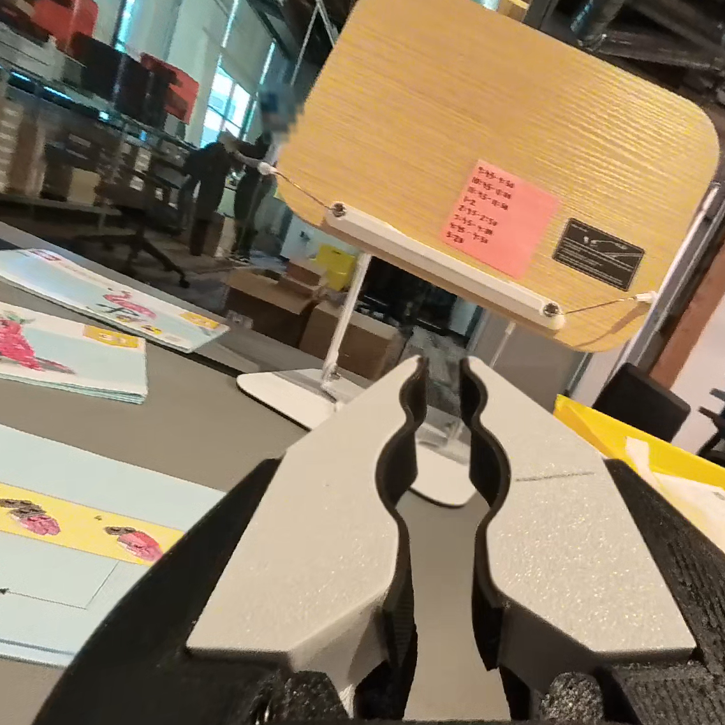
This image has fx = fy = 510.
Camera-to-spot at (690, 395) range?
The camera sees the spot at (690, 395) at a depth of 170.6 in.
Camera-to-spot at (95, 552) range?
The camera sees the spot at (95, 552) at a depth of 8.8 in.
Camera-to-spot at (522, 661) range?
The camera sees the spot at (522, 661) at a depth of 2.6 in.
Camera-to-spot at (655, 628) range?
The camera sees the spot at (655, 628) at a depth of 2.3 in.
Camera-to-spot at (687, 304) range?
The camera sees the spot at (687, 304) at a depth of 100.8 in.
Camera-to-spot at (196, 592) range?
The camera sees the spot at (196, 592) at a depth of 2.9 in.
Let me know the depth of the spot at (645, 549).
The spot at (645, 549) lies at roughly 2.7 in from the camera.
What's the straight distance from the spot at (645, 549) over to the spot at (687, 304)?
The actual distance between the spot at (645, 549) and the spot at (687, 304) is close to 120.3 in.
